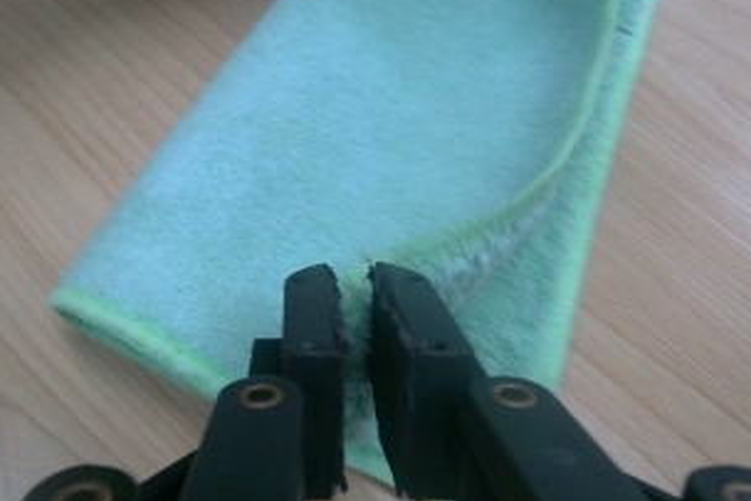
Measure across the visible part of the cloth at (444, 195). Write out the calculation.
True size ≈ 13.2 cm
Endpoints: (211, 83), (587, 265)
Size in pixels = √((587 - 211)² + (265 - 83)²) = 418 px
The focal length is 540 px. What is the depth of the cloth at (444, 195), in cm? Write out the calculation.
Distance from the camera = focal length × true size / size in pixels = 540 × 13.2 / 418 = 17.1 cm
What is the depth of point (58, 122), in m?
0.184
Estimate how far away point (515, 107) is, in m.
0.178
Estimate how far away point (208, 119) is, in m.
0.174
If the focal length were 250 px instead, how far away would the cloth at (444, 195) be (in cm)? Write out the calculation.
Distance from the camera = focal length × true size / size in pixels = 250 × 13.2 / 418 = 7.9 cm
